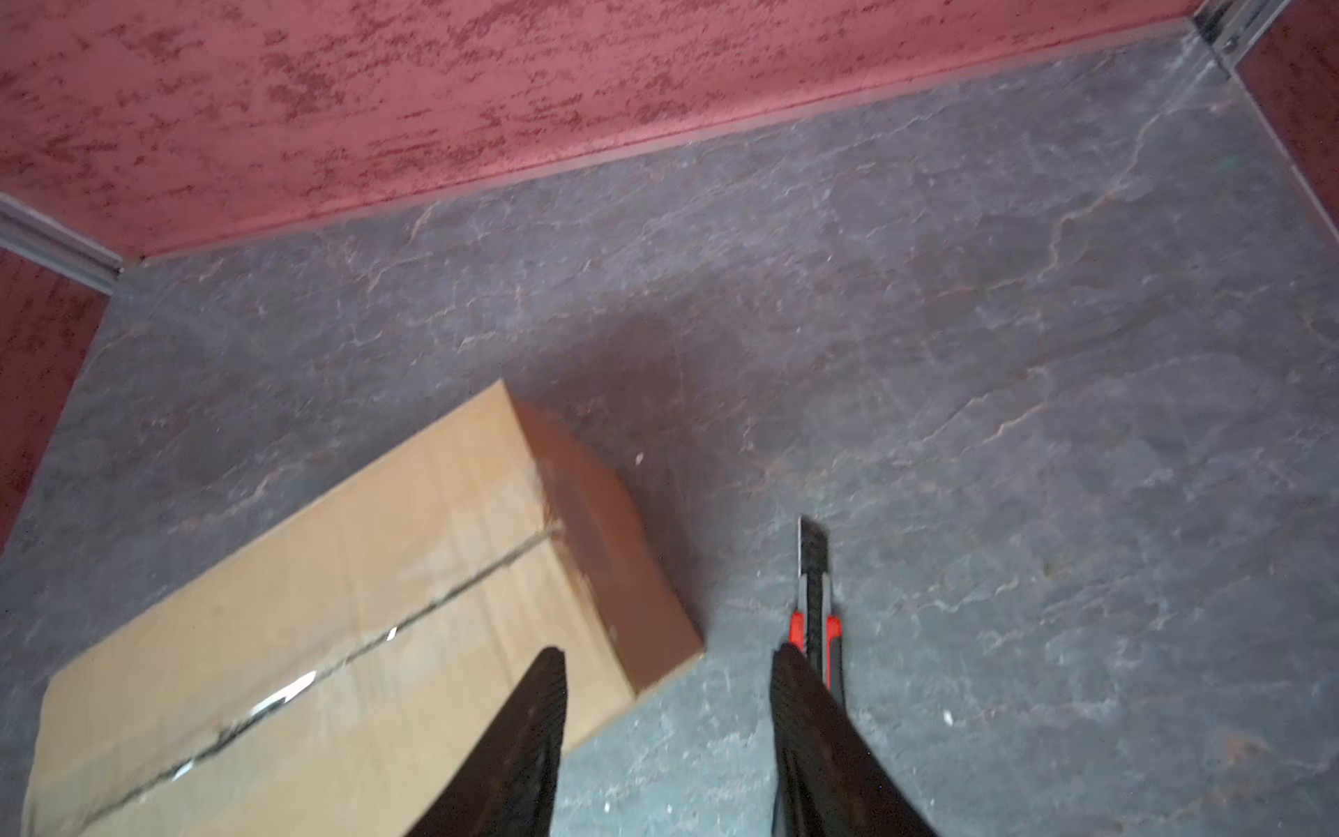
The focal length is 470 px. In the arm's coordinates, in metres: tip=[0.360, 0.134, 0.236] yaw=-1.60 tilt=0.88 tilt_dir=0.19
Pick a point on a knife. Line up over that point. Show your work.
Knife: pixel (814, 601)
Spot straight below the gripper: (748, 630)
Gap right in the picture: about 0.042 m
Gap up in the picture: about 0.015 m
Picture right, in the arm's axes = (cos(yaw), sin(yaw)) = (cos(-1.60), sin(-1.60)) = (-0.029, -1.000)
Picture up, in the arm's axes = (-sin(yaw), cos(yaw)) = (1.000, -0.029)
Move = gap right * picture right + gap up * picture up = 0.042 * (-0.029, -1.000) + 0.015 * (1.000, -0.029) = (0.014, -0.042) m
New position = tip + move = (0.360, 0.134) + (0.014, -0.042) = (0.374, 0.092) m
Length of the move = sqrt(0.014^2 + (-0.042)^2) = 0.044 m
Lined up before the move (within 0.02 m)? 0.044 >= 0.02, so no
